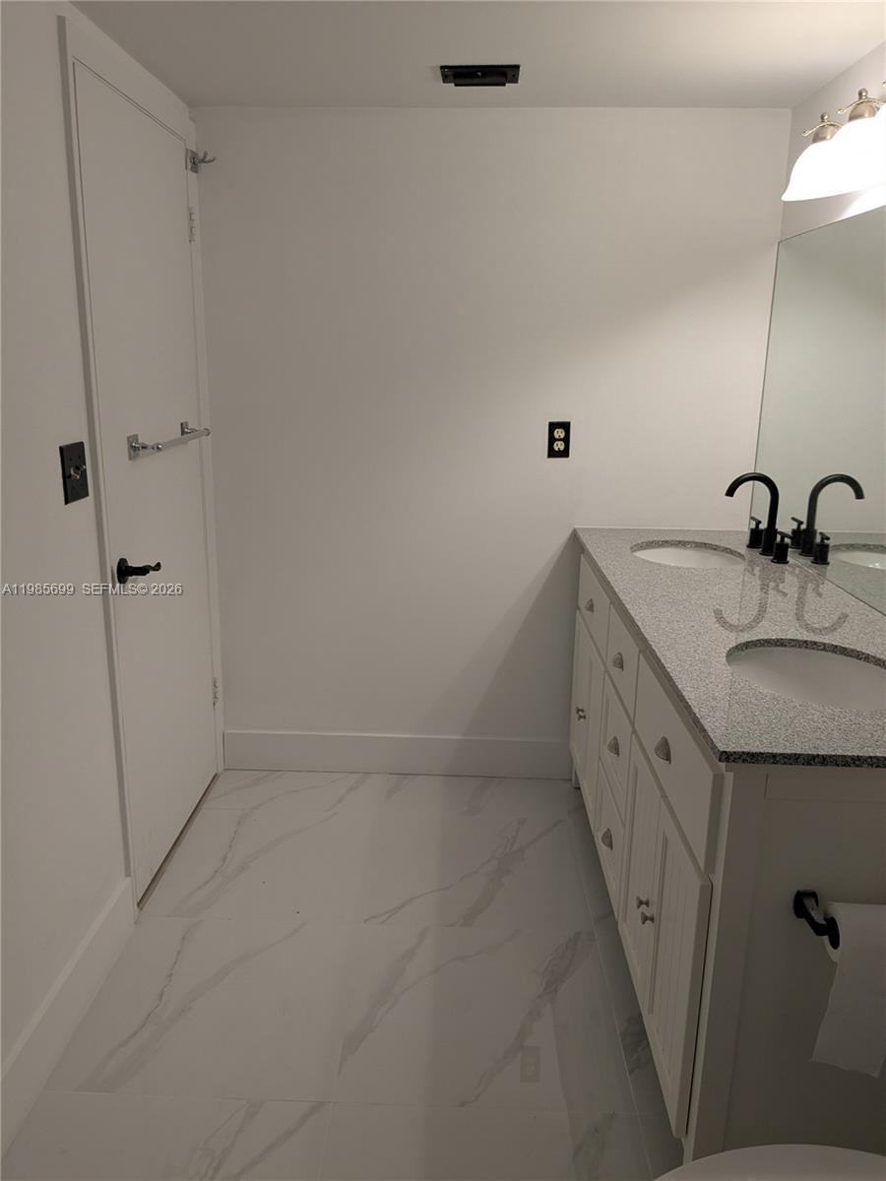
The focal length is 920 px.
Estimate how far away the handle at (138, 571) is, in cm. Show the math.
Edges: (116, 564), (161, 569)
True size ≈ 11.5 cm
Apparent size = √((161 − 116)² + (569 − 564)²) = 45 px
Depth = focal length × true size ÷ apparent size = 920 × 11.5 ÷ 45 = 235.1 cm
